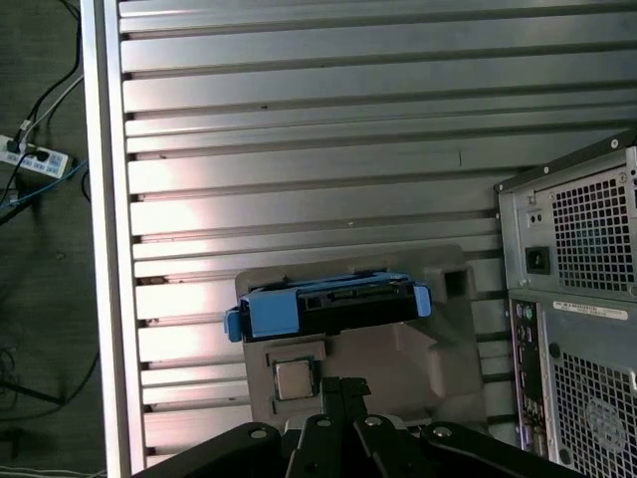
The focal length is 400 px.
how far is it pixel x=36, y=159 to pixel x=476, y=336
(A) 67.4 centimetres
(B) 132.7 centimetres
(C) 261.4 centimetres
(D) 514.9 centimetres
(B) 132.7 centimetres

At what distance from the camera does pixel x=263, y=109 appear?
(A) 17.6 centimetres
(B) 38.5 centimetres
(B) 38.5 centimetres

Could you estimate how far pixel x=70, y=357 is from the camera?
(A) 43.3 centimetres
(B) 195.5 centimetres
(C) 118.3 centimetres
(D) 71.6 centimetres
(C) 118.3 centimetres

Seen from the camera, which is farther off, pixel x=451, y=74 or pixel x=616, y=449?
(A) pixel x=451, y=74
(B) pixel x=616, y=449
(A) pixel x=451, y=74

